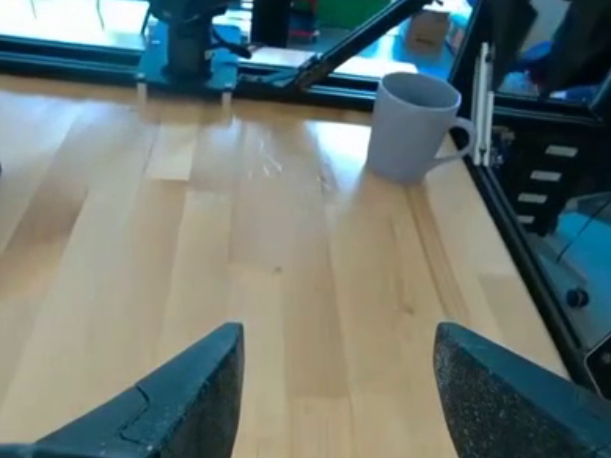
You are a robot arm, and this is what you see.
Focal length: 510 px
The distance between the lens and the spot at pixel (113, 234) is 450 millimeters.
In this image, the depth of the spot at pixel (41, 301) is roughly 383 millimeters.
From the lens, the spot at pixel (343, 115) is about 687 millimeters away.
